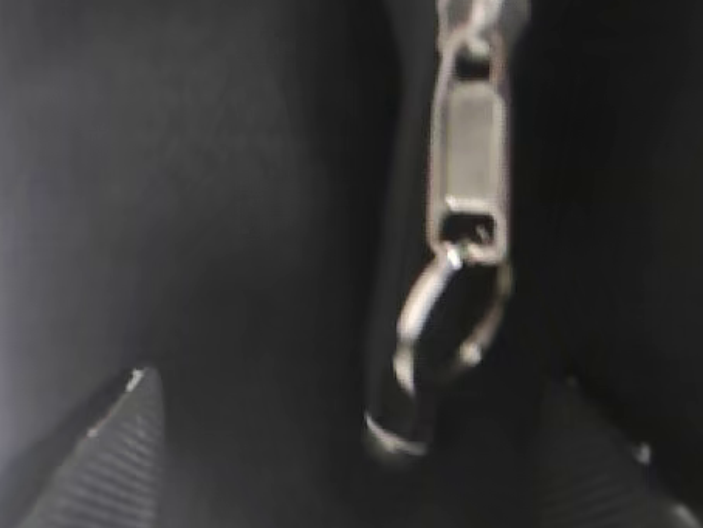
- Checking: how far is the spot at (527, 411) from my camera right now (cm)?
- Approx. 13.3 centimeters.
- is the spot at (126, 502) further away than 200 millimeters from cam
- No.
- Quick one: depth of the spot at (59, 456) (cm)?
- Approx. 9.1 centimeters.
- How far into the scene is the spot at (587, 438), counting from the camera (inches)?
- Approx. 3.8 inches.
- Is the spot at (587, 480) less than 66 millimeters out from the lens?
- No.
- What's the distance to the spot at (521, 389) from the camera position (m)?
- Approx. 0.133 meters.
